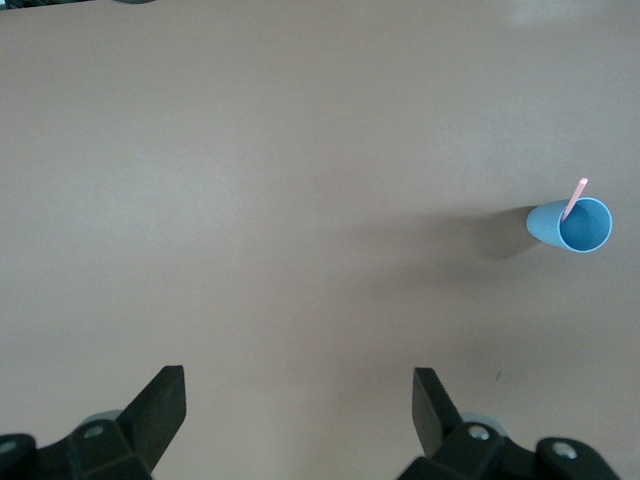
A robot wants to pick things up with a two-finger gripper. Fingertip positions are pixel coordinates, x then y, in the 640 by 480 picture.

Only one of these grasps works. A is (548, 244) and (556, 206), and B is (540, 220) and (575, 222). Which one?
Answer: B

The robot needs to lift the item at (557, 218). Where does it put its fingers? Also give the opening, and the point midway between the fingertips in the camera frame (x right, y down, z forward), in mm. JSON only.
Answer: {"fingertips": [[530, 244], [580, 240]], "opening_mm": 75, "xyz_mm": [342, -3, 566]}

